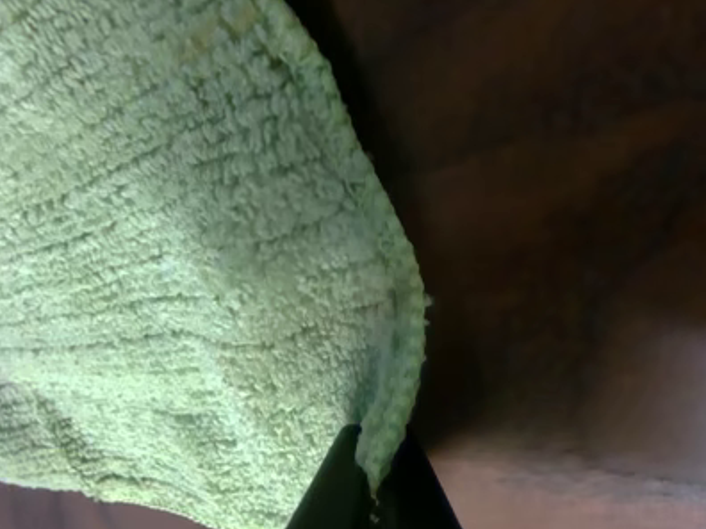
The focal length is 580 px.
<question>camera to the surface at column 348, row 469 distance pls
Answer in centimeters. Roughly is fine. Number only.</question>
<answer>8</answer>
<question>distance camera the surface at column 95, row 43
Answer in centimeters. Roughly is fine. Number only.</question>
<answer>8</answer>
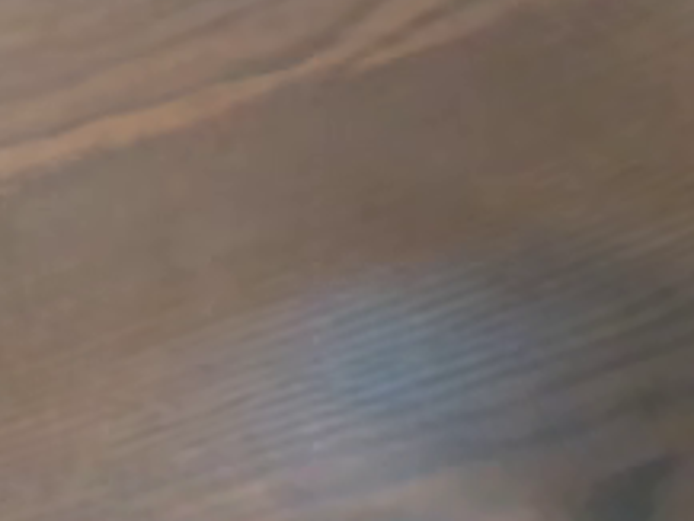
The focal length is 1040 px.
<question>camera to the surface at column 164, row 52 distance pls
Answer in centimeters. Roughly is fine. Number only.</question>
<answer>43</answer>
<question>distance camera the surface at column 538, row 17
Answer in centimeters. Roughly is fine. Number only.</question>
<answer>40</answer>
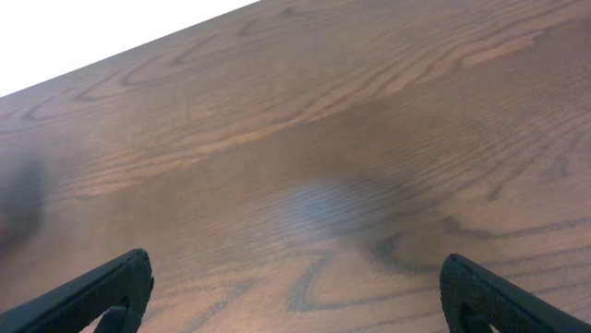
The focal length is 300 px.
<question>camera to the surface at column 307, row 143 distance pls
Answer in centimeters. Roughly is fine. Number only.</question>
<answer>39</answer>
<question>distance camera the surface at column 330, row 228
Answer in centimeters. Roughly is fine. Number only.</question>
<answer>32</answer>
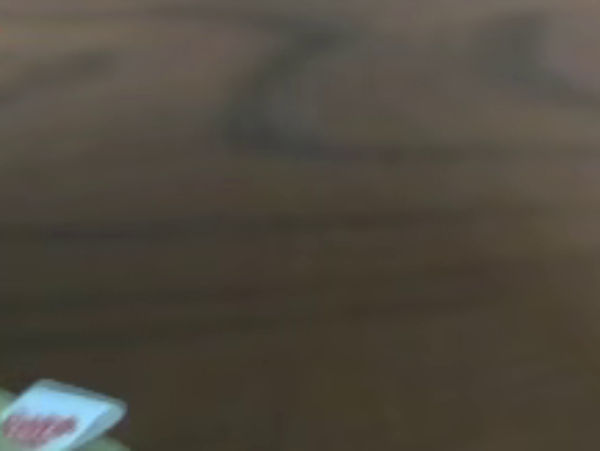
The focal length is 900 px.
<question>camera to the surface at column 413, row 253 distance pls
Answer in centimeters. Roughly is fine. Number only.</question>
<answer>28</answer>
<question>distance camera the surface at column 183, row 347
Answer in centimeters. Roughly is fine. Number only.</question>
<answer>25</answer>
